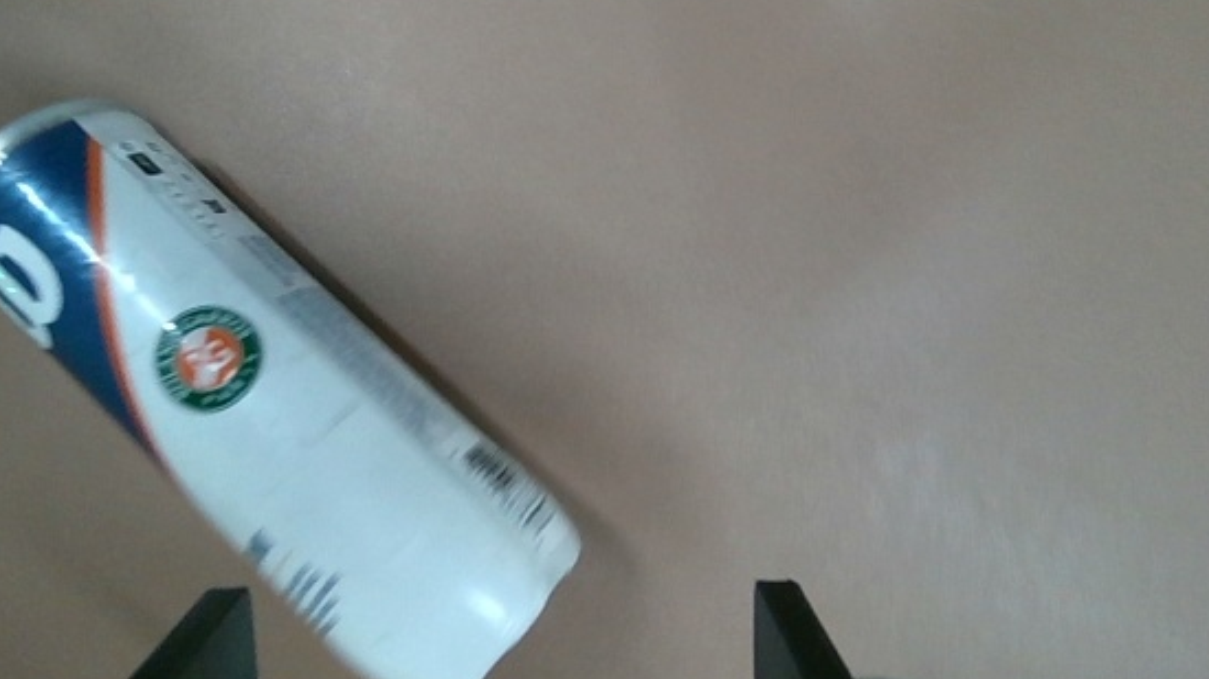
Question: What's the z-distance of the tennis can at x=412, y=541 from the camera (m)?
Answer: The distance from the camera to the tennis can at x=412, y=541 is 0.225 m.

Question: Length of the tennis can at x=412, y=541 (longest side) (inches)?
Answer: Along its longest axis, the tennis can at x=412, y=541 measures 8.3 in.

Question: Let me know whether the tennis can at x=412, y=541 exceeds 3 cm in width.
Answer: Yes

